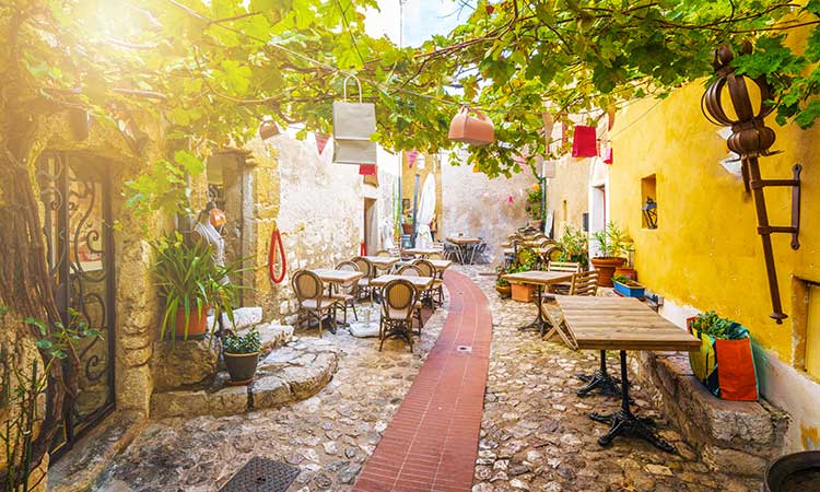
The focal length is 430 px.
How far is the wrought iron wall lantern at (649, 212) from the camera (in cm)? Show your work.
Edge pixels: (648, 196), (650, 229)
Real span ≈ 39.0 cm
Apparent span = √((650 - 648)² + (229 - 196)²) = 33 px
Depth = focal length · real span / apparent span = 430 · 39.0 / 33 = 508.2 cm
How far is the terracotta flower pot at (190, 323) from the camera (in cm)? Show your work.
Edge pixels: (174, 322), (207, 322)
Real span ≈ 28.6 cm
Apparent span = 207 - 174 = 33 px
Depth = focal length · real span / apparent span = 430 · 28.6 / 33 = 372.7 cm
